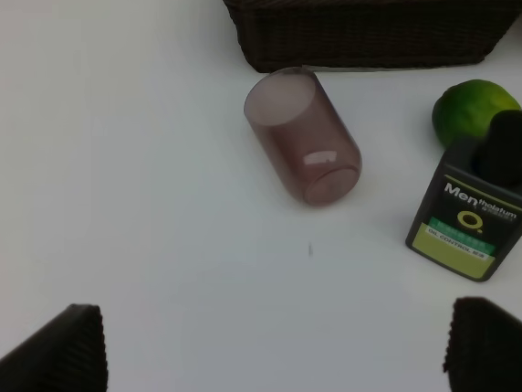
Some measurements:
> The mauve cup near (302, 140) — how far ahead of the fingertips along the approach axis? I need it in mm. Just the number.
285
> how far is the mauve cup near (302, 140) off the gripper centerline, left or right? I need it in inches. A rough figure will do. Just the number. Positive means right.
+1
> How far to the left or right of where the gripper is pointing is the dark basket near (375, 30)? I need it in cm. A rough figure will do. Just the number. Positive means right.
+10
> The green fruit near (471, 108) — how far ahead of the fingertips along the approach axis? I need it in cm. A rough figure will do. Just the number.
33
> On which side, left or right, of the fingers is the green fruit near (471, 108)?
right
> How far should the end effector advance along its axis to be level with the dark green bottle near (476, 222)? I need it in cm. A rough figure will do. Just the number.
21
